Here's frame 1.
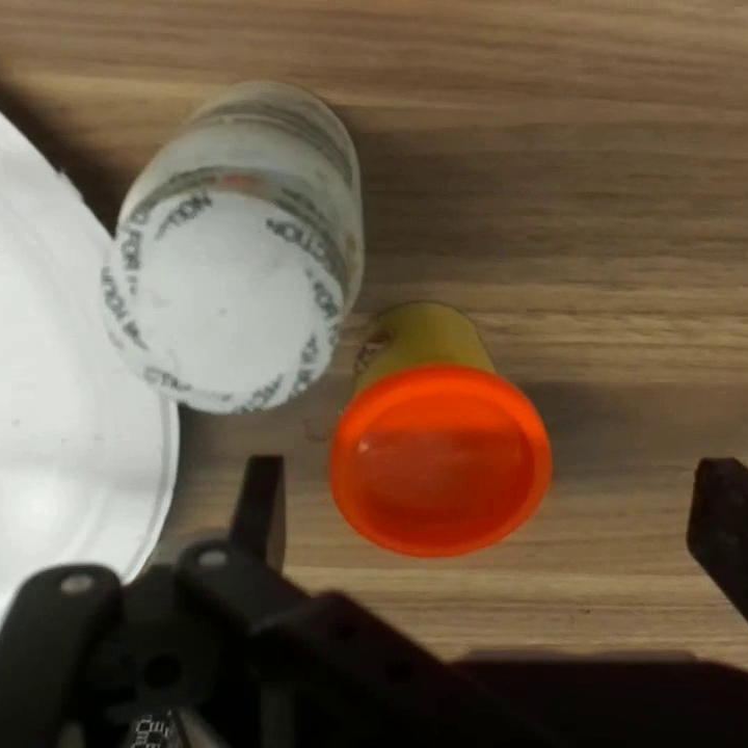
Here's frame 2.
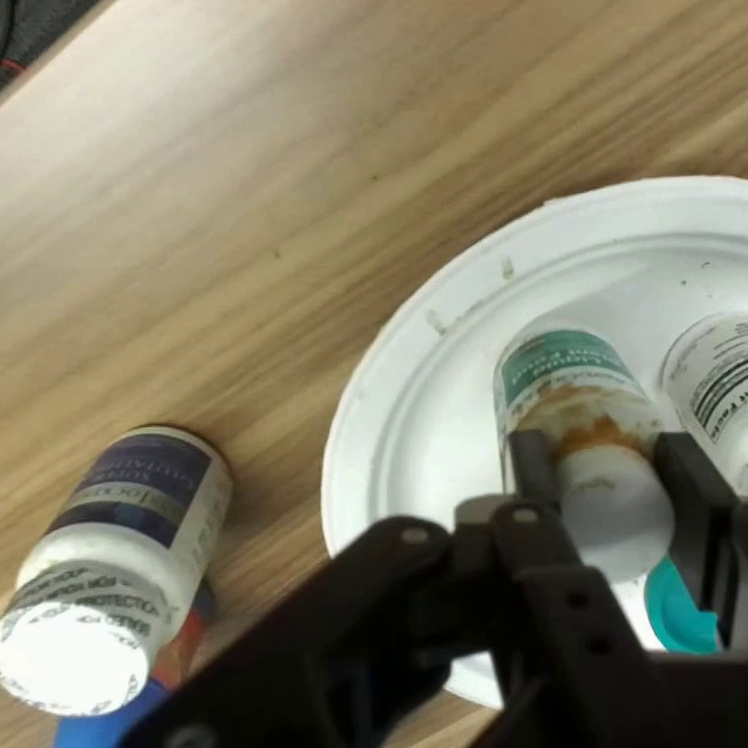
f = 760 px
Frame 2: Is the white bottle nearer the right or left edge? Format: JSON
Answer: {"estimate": "left"}
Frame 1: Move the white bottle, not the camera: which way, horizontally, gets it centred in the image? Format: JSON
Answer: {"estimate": "right"}
